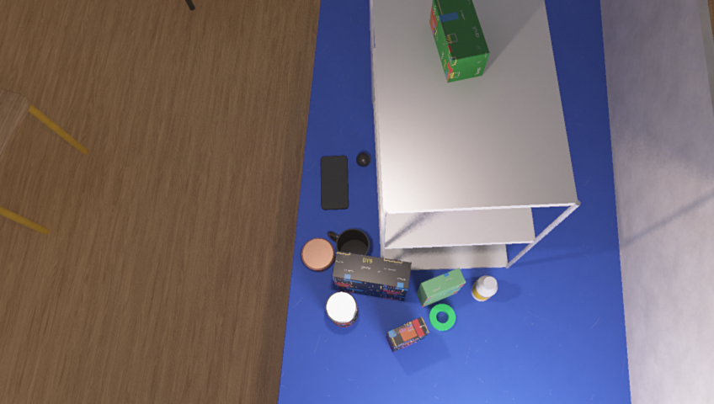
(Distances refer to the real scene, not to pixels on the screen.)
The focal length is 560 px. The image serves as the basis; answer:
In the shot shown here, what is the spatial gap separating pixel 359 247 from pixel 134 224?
1304 millimetres

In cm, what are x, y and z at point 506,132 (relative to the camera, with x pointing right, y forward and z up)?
(25.8, 95.8, 12.0)

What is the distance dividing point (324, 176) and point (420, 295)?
1.365ft

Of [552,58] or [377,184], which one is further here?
[377,184]

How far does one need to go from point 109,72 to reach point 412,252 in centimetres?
187.3

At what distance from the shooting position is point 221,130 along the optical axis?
2462 millimetres

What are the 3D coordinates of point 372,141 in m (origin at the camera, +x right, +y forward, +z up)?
(0.043, 1.540, 0.167)

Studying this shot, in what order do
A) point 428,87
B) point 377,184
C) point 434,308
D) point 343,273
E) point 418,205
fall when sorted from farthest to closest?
point 377,184
point 434,308
point 343,273
point 428,87
point 418,205

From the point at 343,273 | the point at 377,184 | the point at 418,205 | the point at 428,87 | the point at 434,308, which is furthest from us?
the point at 377,184

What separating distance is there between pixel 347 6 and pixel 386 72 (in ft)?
2.531

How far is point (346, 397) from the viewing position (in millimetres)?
1335

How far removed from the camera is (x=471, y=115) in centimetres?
97.1

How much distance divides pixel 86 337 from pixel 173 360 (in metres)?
0.369

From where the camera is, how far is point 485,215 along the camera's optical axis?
118.2 centimetres

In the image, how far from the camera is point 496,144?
95.2 cm

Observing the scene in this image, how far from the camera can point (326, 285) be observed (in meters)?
1.420

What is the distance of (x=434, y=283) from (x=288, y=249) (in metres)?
1.134

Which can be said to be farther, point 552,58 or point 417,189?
point 552,58

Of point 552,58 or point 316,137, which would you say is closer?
point 552,58

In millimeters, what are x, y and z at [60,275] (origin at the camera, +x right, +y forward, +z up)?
(-1220, 2284, -303)

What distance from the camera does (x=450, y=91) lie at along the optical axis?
0.987m

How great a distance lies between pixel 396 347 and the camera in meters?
1.207

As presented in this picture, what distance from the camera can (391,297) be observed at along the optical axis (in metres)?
1.370
